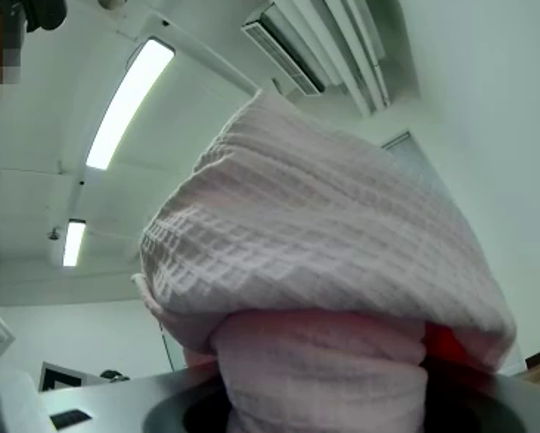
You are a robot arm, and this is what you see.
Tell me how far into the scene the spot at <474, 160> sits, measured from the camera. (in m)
1.22

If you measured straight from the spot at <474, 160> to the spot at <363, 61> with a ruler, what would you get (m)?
1.17

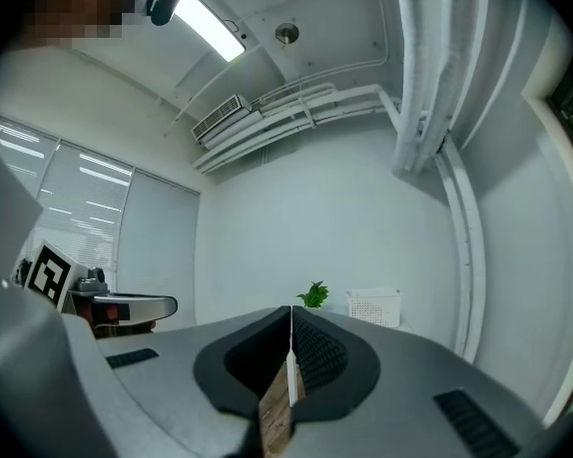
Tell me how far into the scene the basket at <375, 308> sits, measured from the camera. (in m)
0.77

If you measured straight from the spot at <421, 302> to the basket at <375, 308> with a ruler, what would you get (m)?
0.69

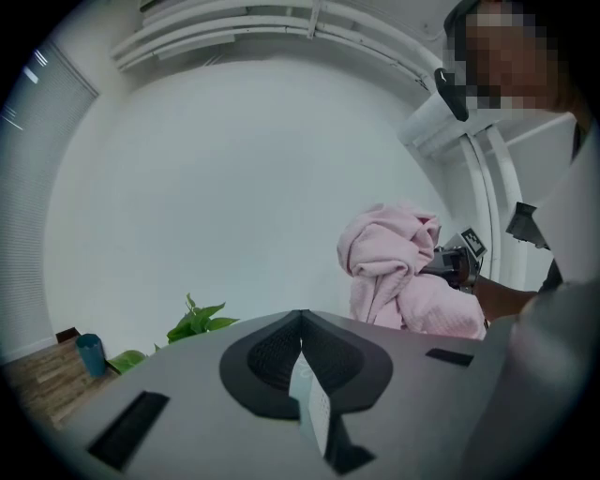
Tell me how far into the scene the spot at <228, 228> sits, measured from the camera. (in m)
0.54

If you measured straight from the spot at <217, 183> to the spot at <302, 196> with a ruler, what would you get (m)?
0.38

